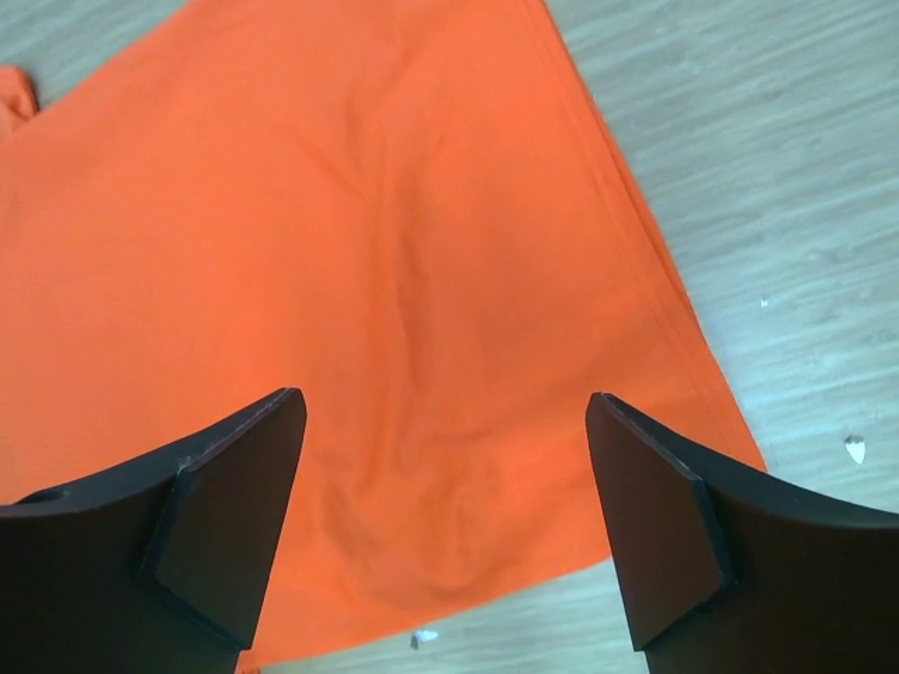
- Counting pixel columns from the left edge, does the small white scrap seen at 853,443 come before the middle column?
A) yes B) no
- B) no
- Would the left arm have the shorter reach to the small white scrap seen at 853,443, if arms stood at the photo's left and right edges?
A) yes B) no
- B) no
